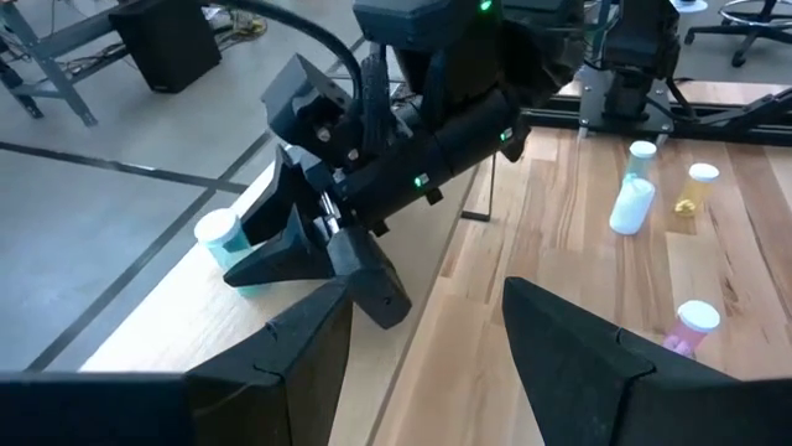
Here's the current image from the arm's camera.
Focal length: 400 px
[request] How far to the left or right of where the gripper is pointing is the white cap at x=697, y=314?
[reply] 23.2 centimetres right
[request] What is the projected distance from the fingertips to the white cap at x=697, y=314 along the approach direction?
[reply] 18.3 centimetres
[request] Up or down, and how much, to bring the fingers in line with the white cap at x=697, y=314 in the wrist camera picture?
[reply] 12.2 centimetres down
